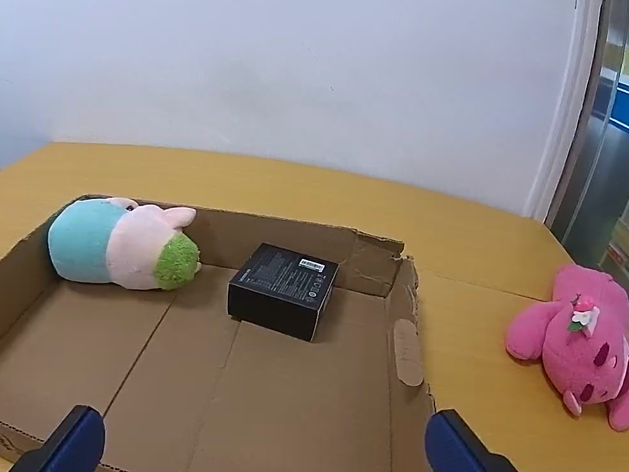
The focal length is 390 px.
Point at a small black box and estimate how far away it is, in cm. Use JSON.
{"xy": [279, 291], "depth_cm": 41.4}
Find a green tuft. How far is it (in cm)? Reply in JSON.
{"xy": [180, 256], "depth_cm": 42.2}
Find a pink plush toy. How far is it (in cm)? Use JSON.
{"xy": [584, 346], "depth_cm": 33.9}
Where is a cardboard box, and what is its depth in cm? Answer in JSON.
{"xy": [247, 432], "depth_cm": 33.1}
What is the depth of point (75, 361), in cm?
36.8
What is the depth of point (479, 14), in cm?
60.1
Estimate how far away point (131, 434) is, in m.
0.314
